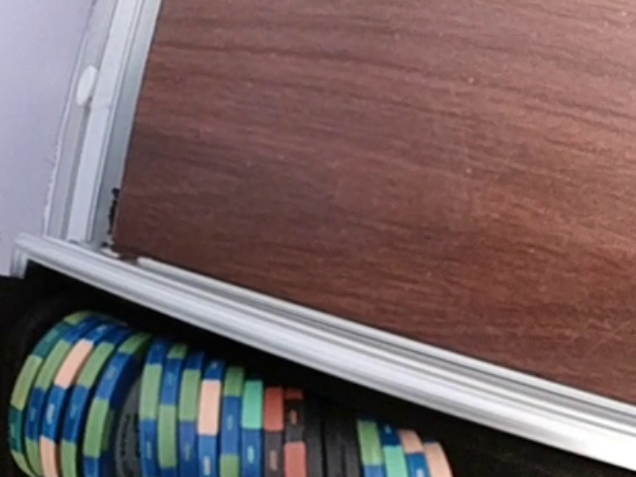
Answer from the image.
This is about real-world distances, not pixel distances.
The Euclidean distance from the spot at <435, 440> to the spot at <177, 90> measures 9.8 cm.
The z-distance from the camera to the spot at <600, 381> is 9.9 cm.
From the lens, the spot at <81, 40> is about 19.8 cm away.
Between the spot at <235, 466> and the spot at <177, 90>, the lens is nearest to the spot at <235, 466>.
In camera coordinates, the spot at <251, 200> has a depth of 12.2 cm.
The distance from the camera to the spot at <369, 366> comes out to 8.2 cm.
In the real scene, the spot at <235, 466> and the spot at <600, 381> are separated by 7.3 cm, point to point.
Measured point to point, the spot at <251, 200> and the spot at <81, 40> are 13.1 cm apart.
